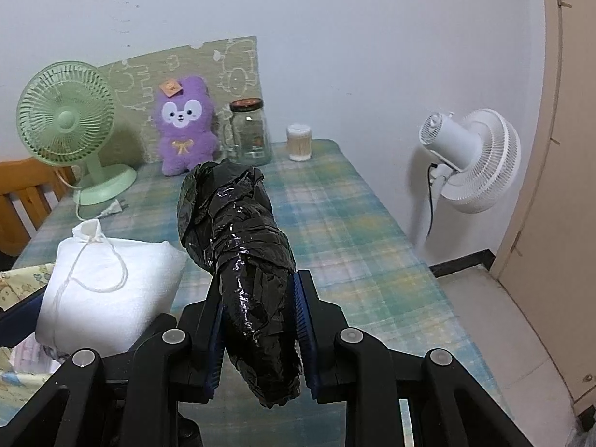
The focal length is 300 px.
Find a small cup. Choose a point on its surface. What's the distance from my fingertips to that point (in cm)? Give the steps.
Where the fingertips would meet: at (263, 286), depth ≈ 12.9 cm
Small cup: at (299, 134), depth ≈ 63.1 cm
Forward = object depth - fingertip depth = 63.1 - 12.9 = 50.2 cm
Right of the fingertips ≈ 8.3 cm
Down from the fingertips ≈ -18.8 cm
Total distance = √(forward² + right² + down²) = √(50.2² + 8.3² + (-18.8)²) = 54.2 cm
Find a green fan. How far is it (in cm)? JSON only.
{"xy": [65, 103], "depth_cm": 45.5}
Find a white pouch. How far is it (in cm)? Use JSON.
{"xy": [108, 286], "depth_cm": 12.0}
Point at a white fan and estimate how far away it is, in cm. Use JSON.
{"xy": [479, 149], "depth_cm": 59.1}
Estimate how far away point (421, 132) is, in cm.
67.4
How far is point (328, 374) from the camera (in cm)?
6.5
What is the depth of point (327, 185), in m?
0.56
